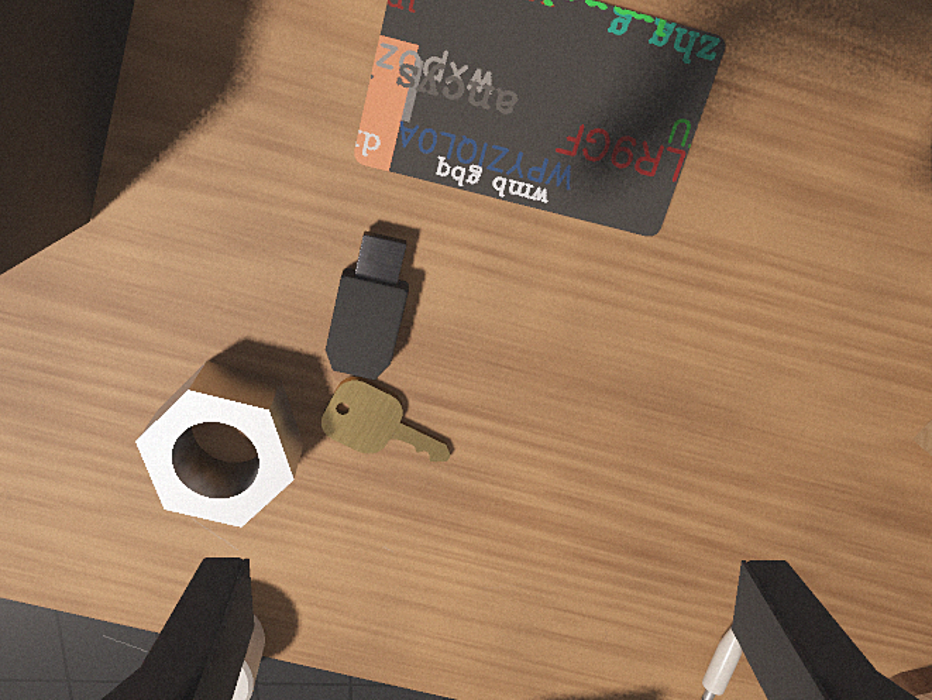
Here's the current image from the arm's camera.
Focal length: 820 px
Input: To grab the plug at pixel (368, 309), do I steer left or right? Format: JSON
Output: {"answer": "left"}
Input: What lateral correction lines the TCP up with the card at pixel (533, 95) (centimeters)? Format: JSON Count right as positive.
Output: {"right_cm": 1.7}
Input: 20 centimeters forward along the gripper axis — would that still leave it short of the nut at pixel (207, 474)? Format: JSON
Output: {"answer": false}
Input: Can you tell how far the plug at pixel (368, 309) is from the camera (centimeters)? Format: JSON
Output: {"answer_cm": 22.5}
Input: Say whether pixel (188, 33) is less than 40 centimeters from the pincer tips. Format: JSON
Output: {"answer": true}
